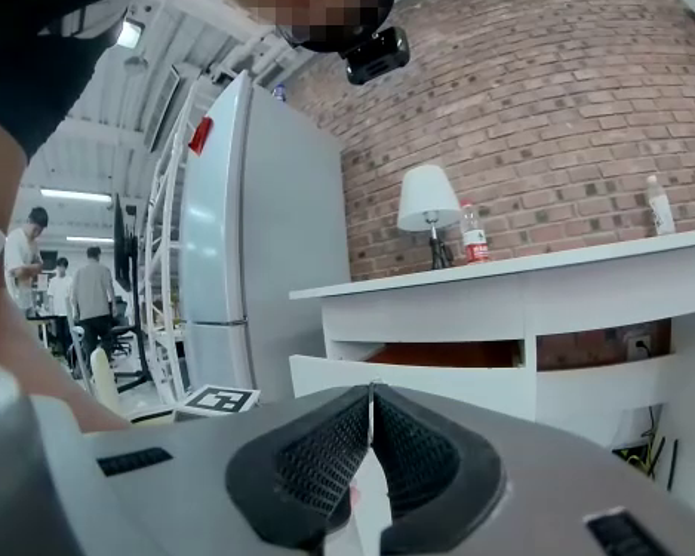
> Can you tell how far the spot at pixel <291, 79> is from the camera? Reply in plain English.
Roughly 1406 mm from the viewpoint.
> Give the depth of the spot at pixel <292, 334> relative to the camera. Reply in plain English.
674 mm.
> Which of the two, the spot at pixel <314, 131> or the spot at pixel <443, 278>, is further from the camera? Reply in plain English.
The spot at pixel <314, 131>, it's more distant.
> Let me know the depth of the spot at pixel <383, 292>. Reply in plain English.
It's about 313 mm away.
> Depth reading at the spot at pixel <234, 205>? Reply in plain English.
The spot at pixel <234, 205> sits about 557 mm away.
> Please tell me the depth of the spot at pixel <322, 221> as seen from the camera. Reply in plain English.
That's 844 mm.
